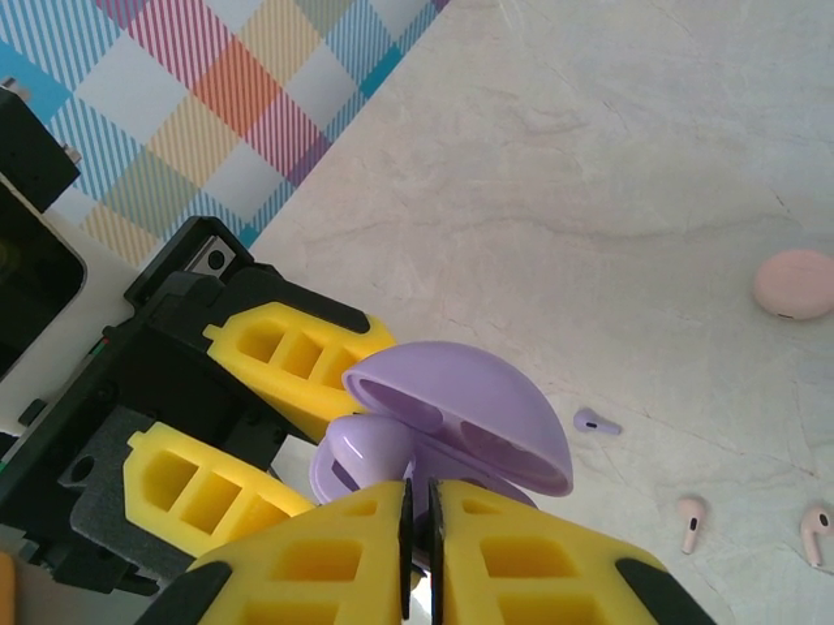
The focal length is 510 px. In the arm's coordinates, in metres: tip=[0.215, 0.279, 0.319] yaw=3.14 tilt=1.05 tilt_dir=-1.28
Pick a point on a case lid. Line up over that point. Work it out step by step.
Case lid: at (452, 391)
Going straight down, the gripper lands at: (423, 508)
Error right in the picture ~ 0.011 m
Error up in the picture ~ 0.017 m
Picture right, in the arm's axes = (cos(yaw), sin(yaw)) = (cos(3.14), sin(3.14)) = (-1.000, 0.002)
Picture up, in the arm's axes = (-sin(yaw), cos(yaw)) = (-0.002, -1.000)
Move = error right * picture right + error up * picture up = 0.011 * (-1.000, 0.002) + 0.017 * (-0.002, -1.000) = (-0.011, -0.017) m
Goal = tip + move = (0.215, 0.279) + (-0.011, -0.017) = (0.204, 0.262) m
Distance to move = sqrt((-0.011)**2 + (-0.017)**2) = 0.02025 m
Already lined up (within 0.02 m)? 0.02025 >= 0.02, so no
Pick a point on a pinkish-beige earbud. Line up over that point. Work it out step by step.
Pinkish-beige earbud: at (691, 507)
Going straight down, the gripper lands at: (423, 508)
Error right in the picture ~ 0.044 m
Error up in the picture ~ 0.039 m
Picture right, in the arm's axes = (cos(yaw), sin(yaw)) = (cos(3.14), sin(3.14)) = (-1.000, 0.002)
Picture up, in the arm's axes = (-sin(yaw), cos(yaw)) = (-0.002, -1.000)
Move = error right * picture right + error up * picture up = 0.044 * (-1.000, 0.002) + 0.039 * (-0.002, -1.000) = (-0.044, -0.039) m
Goal = tip + move = (0.215, 0.279) + (-0.044, -0.039) = (0.171, 0.240) m
Distance to move = sqrt((-0.044)**2 + (-0.039)**2) = 0.059 m
Already lined up (within 0.02 m)? 0.059 >= 0.02, so no
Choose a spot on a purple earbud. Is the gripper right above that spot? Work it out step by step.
Purple earbud: at (587, 419)
Going straight down, the gripper lands at: (423, 508)
Error right in the picture ~ -0.011 m (as if seen from straight overhead; perspective puts the point's pixel right of the landing spot)
Error up in the picture ~ 0.105 m
Picture right, in the arm's axes = (cos(yaw), sin(yaw)) = (cos(3.14), sin(3.14)) = (-1.000, 0.002)
Picture up, in the arm's axes = (-sin(yaw), cos(yaw)) = (-0.002, -1.000)
Move = error right * picture right + error up * picture up = -0.011 * (-1.000, 0.002) + 0.105 * (-0.002, -1.000) = (0.011, -0.105) m
Goal = tip + move = (0.215, 0.279) + (0.011, -0.105) = (0.226, 0.174) m
Distance to move = sqrt(0.011**2 + (-0.105)**2) = 0.106 m
Lined up (within 0.02 m)? 0.106 >= 0.02, so no
